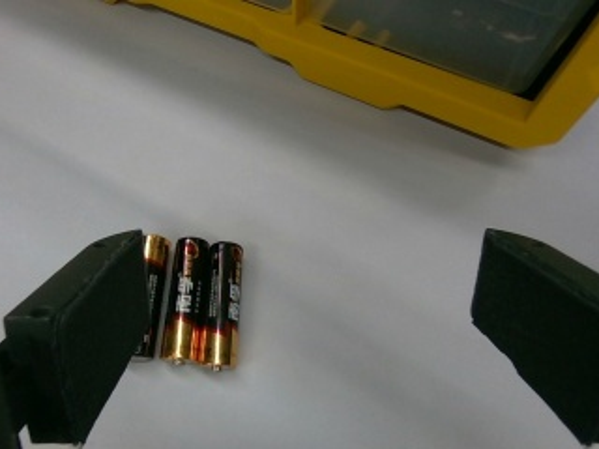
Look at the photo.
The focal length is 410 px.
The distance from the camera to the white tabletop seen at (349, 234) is 0.180 m.
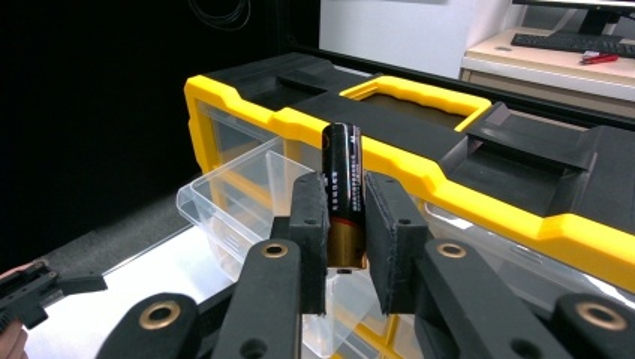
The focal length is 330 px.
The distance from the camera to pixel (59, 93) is 1.092 m.
